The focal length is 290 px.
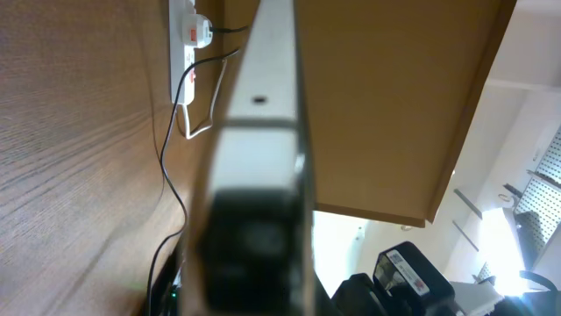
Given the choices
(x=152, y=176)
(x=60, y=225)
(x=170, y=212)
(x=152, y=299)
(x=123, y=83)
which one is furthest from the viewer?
(x=170, y=212)

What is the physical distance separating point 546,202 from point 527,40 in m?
1.01

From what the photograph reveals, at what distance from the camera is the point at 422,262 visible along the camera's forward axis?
0.18m

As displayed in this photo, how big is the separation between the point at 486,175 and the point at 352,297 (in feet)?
8.97

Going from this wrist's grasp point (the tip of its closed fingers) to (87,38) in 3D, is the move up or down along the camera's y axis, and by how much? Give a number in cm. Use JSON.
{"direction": "up", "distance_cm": 15.0}

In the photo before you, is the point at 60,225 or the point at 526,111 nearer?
the point at 60,225

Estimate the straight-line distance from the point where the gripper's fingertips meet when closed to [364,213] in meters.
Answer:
1.00

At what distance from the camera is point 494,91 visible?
204.6 centimetres

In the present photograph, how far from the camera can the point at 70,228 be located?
0.28m

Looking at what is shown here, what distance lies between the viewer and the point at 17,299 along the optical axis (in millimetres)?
229

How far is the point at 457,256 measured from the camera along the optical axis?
272.7cm

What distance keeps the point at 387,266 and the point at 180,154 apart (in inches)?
18.88

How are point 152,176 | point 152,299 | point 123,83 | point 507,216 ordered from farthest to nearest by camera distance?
point 507,216
point 152,299
point 152,176
point 123,83

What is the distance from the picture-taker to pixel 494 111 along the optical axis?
2130mm

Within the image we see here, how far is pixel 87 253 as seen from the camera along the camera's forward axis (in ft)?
1.02

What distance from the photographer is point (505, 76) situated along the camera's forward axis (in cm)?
182.9

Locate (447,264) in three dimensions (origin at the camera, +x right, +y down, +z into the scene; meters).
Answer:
(1.676, 1.064, 2.838)

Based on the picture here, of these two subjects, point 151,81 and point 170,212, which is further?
point 170,212

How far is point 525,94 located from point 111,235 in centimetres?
265.7

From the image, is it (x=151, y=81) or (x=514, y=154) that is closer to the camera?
(x=151, y=81)

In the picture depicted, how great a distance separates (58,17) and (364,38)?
0.73m

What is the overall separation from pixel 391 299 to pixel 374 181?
816 mm

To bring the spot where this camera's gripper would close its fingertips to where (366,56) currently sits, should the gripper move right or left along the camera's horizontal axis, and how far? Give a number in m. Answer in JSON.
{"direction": "right", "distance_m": 0.247}

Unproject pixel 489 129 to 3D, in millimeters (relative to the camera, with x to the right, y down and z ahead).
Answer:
(1630, -228, 2201)

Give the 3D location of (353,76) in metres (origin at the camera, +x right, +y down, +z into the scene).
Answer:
(0.214, -0.241, 0.837)

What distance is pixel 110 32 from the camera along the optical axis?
0.31m

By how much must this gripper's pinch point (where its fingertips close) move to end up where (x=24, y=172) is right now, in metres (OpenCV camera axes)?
(-0.201, -0.023, 0.126)
